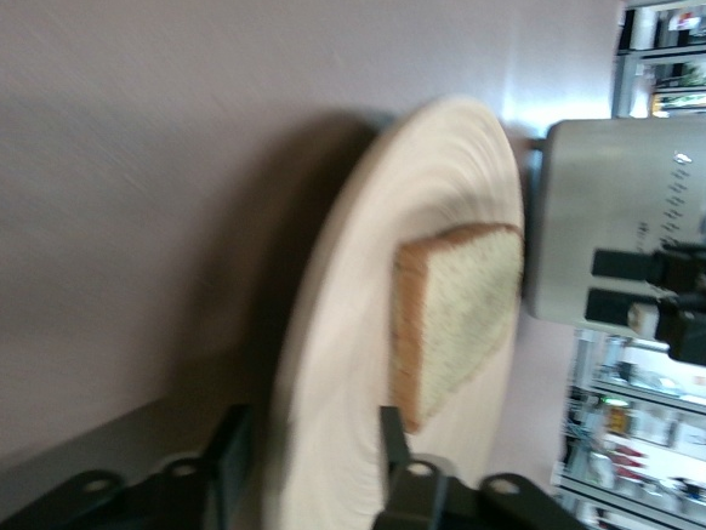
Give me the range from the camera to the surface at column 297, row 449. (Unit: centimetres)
16.5 centimetres

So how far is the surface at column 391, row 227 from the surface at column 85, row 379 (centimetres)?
14.0 centimetres

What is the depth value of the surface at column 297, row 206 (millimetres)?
203 millimetres

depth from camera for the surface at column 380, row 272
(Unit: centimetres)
22.4 centimetres

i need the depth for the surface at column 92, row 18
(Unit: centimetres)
12.3 centimetres

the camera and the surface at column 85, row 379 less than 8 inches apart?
yes

